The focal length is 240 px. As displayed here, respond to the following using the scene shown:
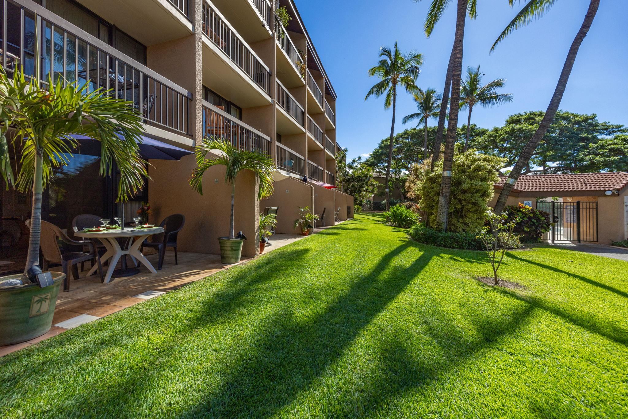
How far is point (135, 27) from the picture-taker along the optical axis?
6.10 meters

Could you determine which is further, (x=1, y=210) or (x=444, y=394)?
(x=1, y=210)

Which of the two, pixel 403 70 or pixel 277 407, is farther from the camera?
pixel 403 70

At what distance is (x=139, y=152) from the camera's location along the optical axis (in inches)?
185

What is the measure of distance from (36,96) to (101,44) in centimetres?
307

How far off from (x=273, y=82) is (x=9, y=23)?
7426 mm

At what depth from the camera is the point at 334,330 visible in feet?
9.02

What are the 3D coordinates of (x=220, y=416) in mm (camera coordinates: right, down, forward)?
(-617, 1374, 1614)

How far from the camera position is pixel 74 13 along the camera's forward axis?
17.4ft

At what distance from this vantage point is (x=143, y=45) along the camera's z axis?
22.2ft

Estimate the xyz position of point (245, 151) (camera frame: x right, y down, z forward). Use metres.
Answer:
(-1.55, -1.31, 5.47)

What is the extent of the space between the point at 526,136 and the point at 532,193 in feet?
66.7

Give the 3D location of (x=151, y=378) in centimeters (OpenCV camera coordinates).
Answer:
(-128, 134, 192)

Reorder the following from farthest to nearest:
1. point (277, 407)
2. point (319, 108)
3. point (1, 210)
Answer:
point (319, 108)
point (1, 210)
point (277, 407)

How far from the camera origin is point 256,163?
5.56 m

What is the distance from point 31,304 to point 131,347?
1067 mm

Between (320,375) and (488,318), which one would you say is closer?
(320,375)

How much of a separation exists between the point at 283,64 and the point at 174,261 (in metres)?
10.9

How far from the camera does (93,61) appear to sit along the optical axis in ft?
17.2

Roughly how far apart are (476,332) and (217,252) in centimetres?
580

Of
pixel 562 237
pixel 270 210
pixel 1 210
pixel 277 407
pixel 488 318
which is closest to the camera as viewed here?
pixel 277 407

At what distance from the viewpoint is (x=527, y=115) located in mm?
27719

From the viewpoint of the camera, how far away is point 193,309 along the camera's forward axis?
10.3ft
